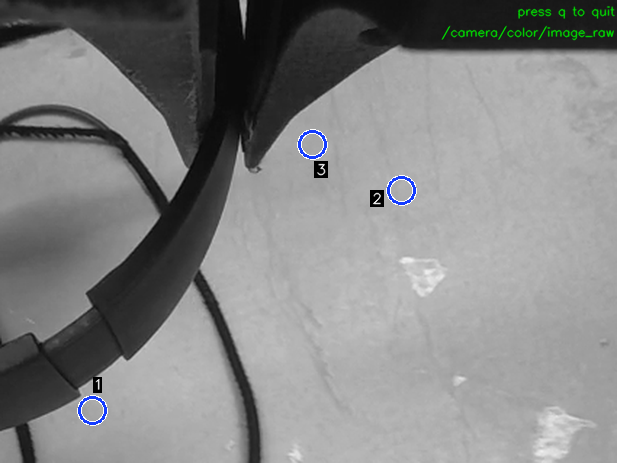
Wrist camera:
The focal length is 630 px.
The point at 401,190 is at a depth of 0.269 m.
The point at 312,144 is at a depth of 0.276 m.
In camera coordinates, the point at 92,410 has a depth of 0.210 m.
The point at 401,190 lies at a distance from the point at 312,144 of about 0.042 m.
